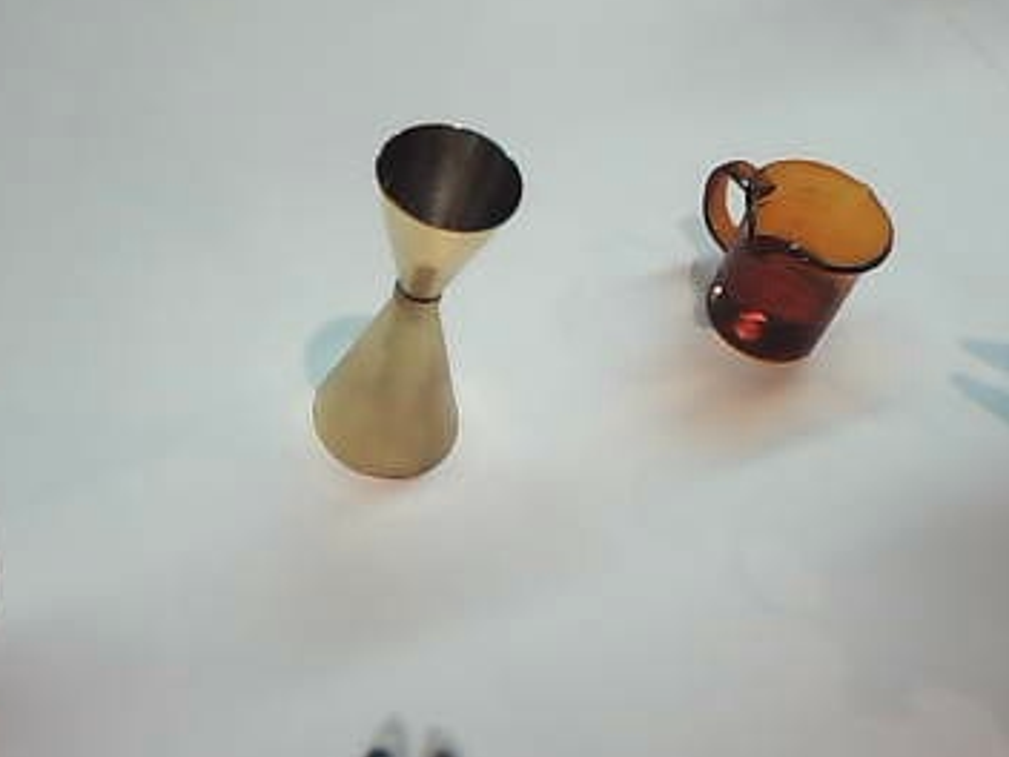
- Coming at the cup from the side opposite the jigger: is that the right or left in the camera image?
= right
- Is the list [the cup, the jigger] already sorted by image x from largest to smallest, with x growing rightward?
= yes
